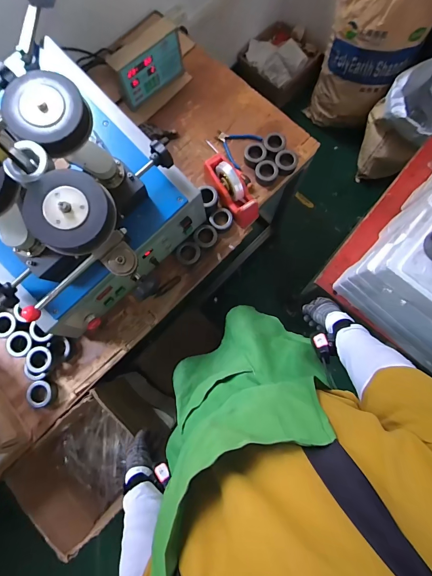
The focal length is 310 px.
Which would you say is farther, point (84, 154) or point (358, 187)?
point (358, 187)

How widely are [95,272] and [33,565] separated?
1525 mm

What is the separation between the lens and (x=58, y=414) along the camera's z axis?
0.83 meters

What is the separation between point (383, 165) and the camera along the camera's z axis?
1454 mm

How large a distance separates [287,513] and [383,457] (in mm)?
84

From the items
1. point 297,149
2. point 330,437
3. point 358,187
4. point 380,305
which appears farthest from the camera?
point 358,187

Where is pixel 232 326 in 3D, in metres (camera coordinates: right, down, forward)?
(0.048, 0.108, 0.872)

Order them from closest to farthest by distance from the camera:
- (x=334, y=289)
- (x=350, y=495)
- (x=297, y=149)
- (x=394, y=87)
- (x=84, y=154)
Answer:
(x=350, y=495), (x=84, y=154), (x=334, y=289), (x=297, y=149), (x=394, y=87)

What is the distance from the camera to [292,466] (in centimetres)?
26.2

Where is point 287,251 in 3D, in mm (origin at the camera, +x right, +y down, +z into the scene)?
(425, -217, 1828)

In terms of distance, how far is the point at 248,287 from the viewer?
164.0 cm

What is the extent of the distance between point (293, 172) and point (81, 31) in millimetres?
776

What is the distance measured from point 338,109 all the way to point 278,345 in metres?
1.42

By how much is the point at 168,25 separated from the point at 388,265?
89.3 cm

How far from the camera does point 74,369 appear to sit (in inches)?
33.86

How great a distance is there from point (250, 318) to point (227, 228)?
0.888ft

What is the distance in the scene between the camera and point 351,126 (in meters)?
1.53

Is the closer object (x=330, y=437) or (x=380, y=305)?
(x=330, y=437)

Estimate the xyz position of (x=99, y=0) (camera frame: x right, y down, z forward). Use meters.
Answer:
(-0.354, -0.873, 0.936)

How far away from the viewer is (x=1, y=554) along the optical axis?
53.86 inches

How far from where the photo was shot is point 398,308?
689 millimetres

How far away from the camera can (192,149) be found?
0.99 m
